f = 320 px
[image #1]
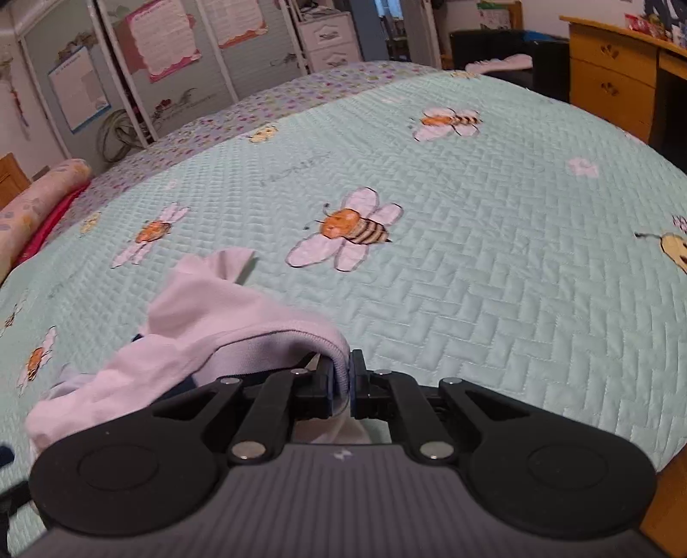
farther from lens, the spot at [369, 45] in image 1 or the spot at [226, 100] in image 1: The spot at [369, 45] in image 1.
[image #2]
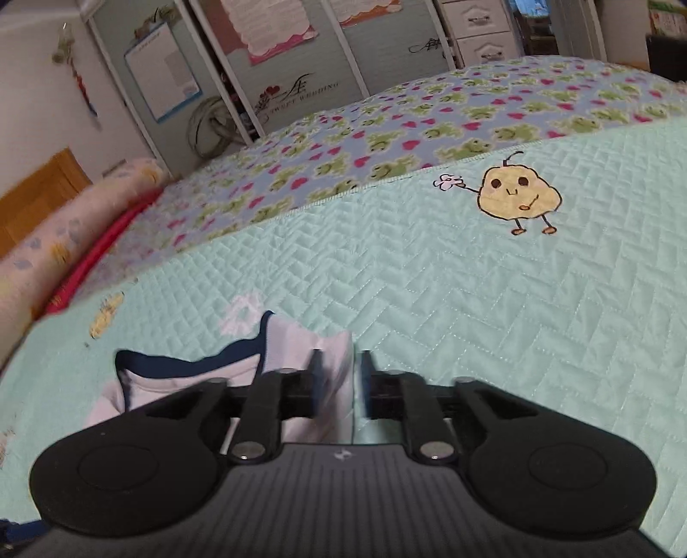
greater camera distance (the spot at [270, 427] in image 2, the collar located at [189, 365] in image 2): The collar located at [189, 365] in image 2.
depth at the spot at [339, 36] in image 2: 1.42 m.
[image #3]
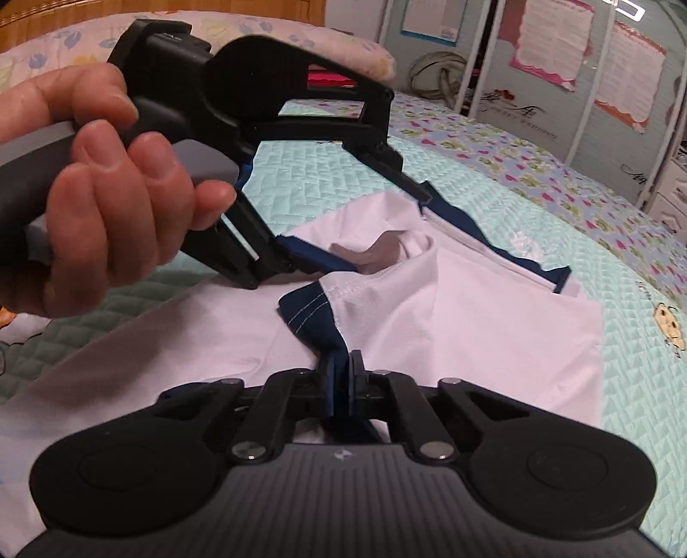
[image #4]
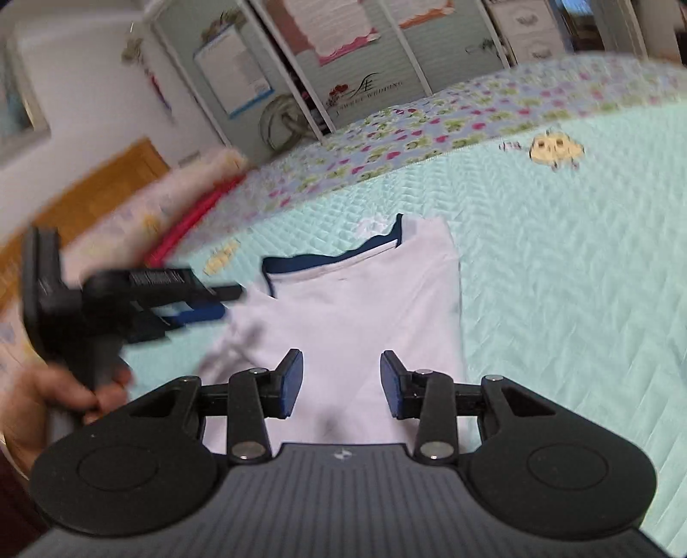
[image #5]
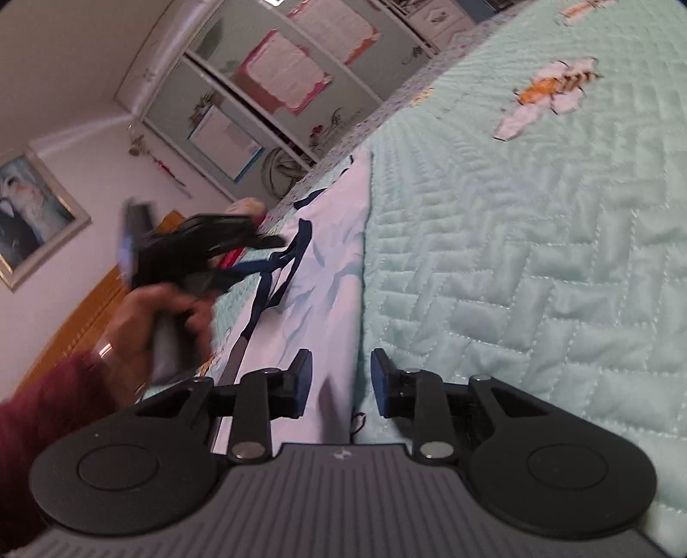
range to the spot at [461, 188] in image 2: 0.28 m.
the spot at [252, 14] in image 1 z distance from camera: 1.62 m.
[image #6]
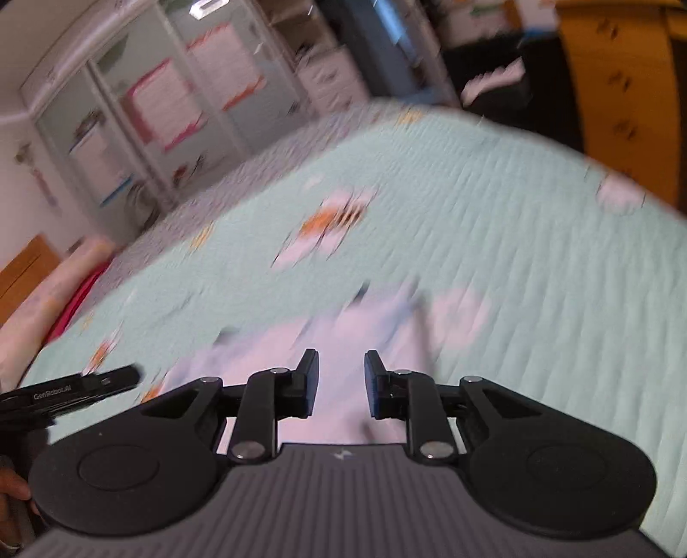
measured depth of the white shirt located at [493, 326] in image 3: 0.20 m.
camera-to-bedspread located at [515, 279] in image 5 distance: 0.12 m.
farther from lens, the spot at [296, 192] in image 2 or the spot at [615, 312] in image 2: The spot at [296, 192] in image 2.
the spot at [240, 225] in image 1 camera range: 0.42 m.
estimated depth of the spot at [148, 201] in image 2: 1.10 m.
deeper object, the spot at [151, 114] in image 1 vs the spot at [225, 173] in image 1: The spot at [151, 114] in image 1.
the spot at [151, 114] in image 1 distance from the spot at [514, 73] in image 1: 2.39 m.
